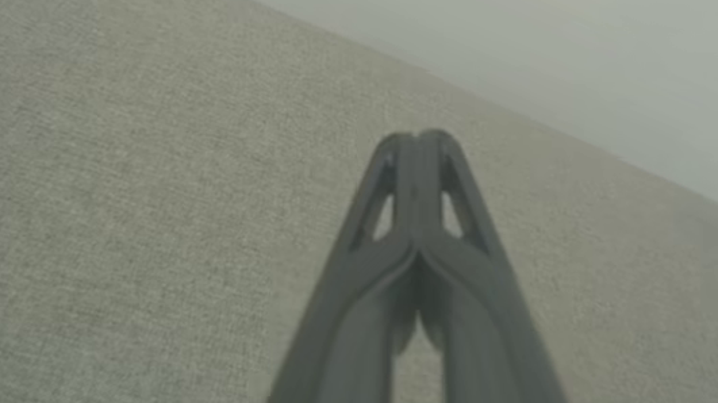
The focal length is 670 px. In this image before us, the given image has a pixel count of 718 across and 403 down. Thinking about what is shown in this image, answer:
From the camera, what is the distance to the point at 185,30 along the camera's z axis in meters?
0.37

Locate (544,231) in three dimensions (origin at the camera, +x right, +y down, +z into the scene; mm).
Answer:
(103, 17, 363)

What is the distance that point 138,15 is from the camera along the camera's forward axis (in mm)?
361

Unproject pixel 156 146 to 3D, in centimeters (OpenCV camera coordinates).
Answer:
(-8.4, -2.4, 28.9)

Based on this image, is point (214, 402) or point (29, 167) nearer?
point (214, 402)

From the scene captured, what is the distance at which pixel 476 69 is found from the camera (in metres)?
0.68

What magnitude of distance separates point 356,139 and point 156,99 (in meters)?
0.10

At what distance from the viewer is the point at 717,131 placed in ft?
2.37

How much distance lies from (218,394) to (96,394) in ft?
0.12

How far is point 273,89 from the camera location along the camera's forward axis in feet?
1.18

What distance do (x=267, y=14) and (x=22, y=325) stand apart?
278mm

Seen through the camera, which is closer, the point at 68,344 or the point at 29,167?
the point at 68,344

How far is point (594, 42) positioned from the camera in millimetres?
655

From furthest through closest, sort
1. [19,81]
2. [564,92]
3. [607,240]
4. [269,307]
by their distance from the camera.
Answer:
[564,92] > [607,240] > [19,81] > [269,307]

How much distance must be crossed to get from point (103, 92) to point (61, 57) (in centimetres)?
2.7

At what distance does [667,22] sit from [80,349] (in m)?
0.62

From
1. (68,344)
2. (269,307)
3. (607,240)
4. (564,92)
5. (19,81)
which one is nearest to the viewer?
(68,344)

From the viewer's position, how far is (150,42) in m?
0.34

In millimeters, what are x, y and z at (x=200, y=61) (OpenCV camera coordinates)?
(-82, -74, 350)

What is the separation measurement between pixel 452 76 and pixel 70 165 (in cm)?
48.0

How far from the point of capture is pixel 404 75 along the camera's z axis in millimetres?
445

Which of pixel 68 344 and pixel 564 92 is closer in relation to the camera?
pixel 68 344

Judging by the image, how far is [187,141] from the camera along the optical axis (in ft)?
0.98
